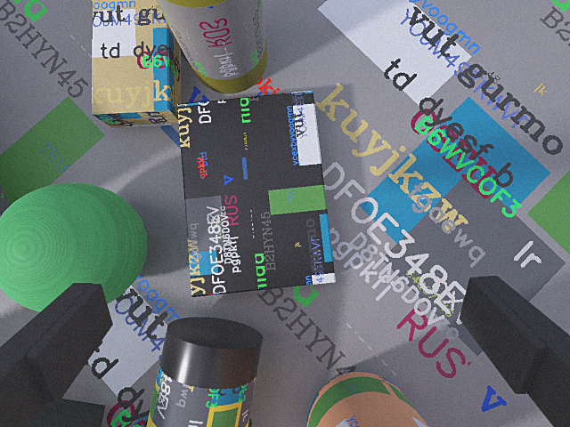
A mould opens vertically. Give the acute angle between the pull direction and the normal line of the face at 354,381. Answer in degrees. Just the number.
90
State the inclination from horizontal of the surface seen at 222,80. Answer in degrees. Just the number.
89
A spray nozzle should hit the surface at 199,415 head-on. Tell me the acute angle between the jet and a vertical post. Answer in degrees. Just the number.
8
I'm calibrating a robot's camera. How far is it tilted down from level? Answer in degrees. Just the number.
85
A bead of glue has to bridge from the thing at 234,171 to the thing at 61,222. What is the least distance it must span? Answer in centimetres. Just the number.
1.8
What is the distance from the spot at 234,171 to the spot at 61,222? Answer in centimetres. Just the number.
7.2
